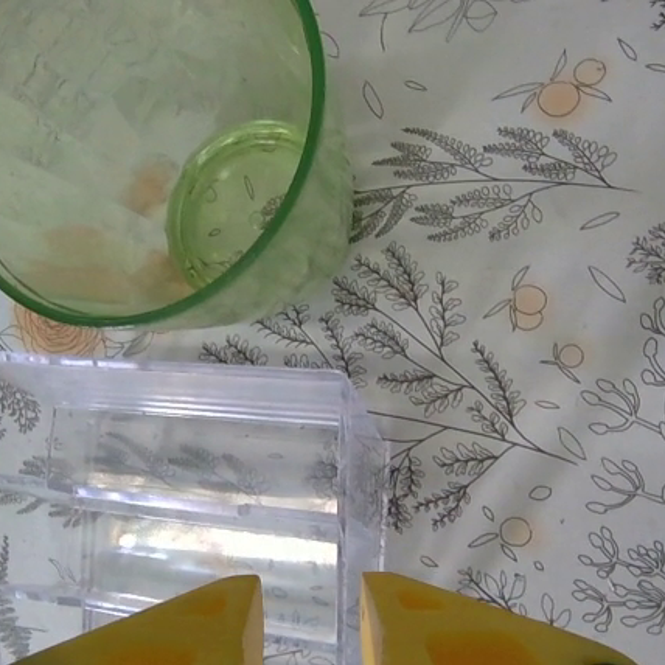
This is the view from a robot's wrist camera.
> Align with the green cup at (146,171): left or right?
left
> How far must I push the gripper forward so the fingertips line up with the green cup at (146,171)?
145mm
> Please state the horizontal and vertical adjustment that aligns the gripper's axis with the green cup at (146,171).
left: 53mm / up: 47mm
